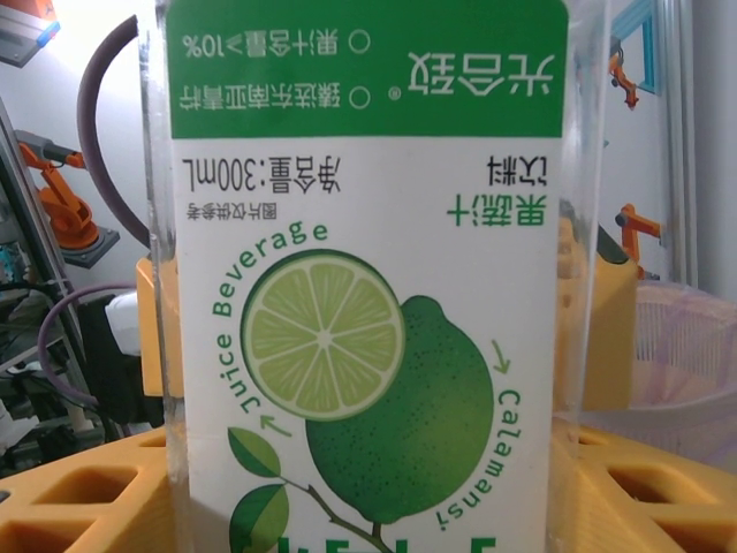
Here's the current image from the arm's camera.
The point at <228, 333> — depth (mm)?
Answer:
about 63 mm
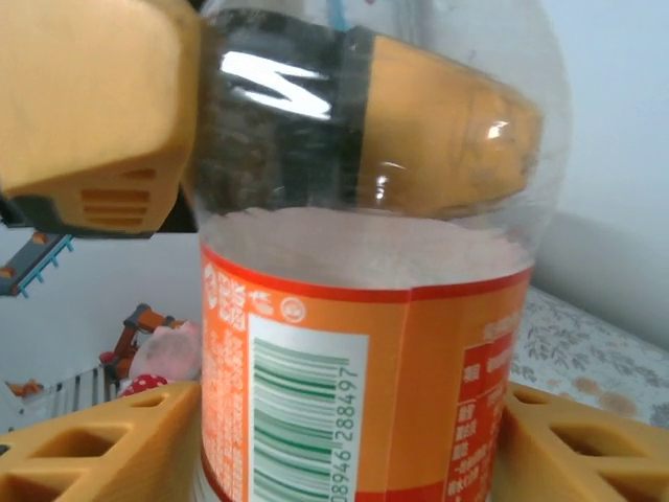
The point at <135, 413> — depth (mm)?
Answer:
about 74 mm
